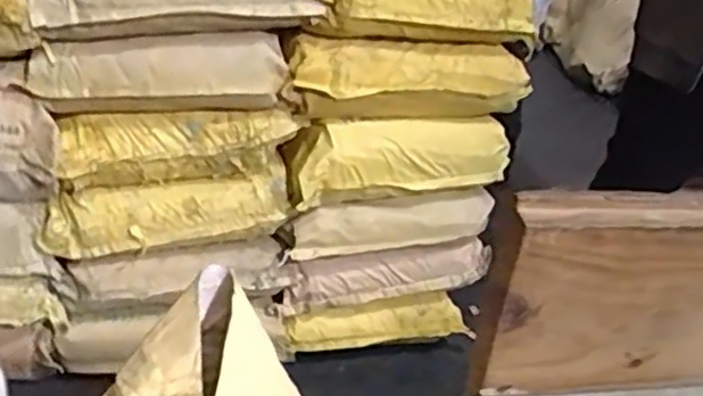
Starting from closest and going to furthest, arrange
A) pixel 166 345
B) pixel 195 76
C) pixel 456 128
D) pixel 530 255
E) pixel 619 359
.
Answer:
pixel 530 255, pixel 619 359, pixel 166 345, pixel 195 76, pixel 456 128

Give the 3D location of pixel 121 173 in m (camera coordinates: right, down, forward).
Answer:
(-0.383, -0.041, 1.242)

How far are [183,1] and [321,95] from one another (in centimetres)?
26.2

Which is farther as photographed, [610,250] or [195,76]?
[195,76]

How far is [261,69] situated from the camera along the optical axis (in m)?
1.236

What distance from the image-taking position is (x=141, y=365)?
0.445 m

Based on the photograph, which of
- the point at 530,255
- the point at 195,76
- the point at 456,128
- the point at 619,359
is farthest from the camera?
the point at 456,128

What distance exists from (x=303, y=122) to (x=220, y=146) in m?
0.147

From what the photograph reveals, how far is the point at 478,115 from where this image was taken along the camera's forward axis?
1.330m

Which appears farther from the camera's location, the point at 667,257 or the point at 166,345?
the point at 166,345

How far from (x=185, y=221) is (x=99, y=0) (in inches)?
15.18

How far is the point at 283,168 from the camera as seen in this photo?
1344 millimetres

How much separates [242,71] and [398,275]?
50.4cm

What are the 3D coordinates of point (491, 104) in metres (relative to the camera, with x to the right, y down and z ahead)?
(0.249, -0.166, 1.326)

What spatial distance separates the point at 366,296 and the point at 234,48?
534 mm

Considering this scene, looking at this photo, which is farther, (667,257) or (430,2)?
(430,2)

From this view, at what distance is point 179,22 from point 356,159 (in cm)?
37.0

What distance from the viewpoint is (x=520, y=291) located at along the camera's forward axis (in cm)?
31.7

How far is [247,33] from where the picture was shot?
122.4cm

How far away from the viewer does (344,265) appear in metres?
1.392

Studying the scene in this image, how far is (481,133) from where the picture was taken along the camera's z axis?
54.97 inches

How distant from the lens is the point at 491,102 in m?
1.322

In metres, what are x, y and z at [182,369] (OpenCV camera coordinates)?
(-0.100, 0.101, 0.443)
